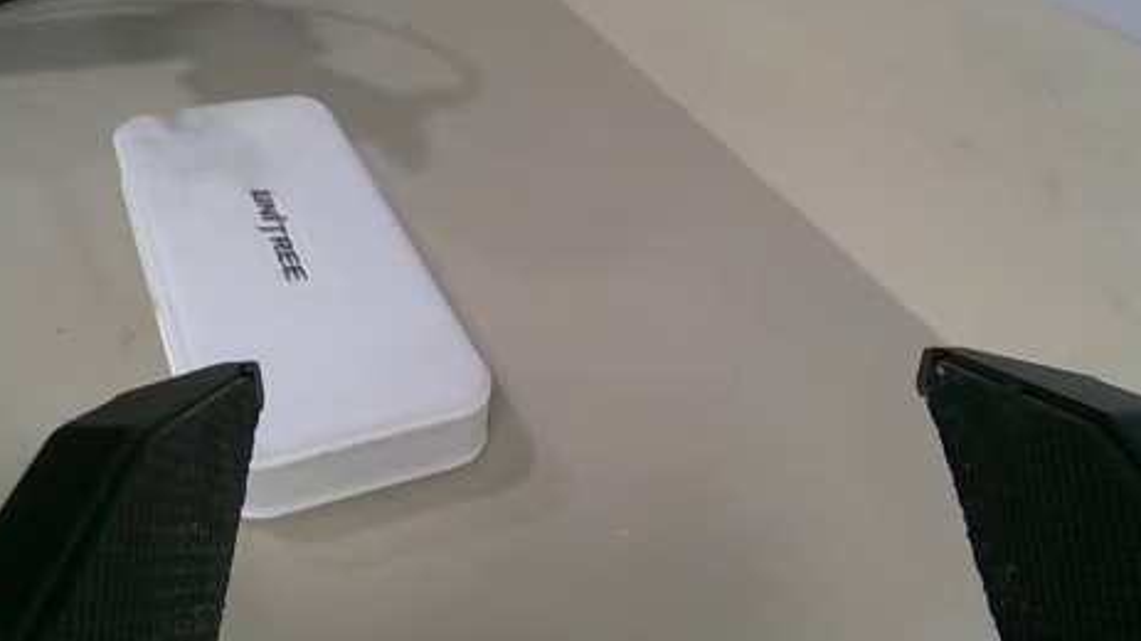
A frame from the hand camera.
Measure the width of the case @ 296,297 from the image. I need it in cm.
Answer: 8.5 cm
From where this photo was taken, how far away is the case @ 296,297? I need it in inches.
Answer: 11.4 in
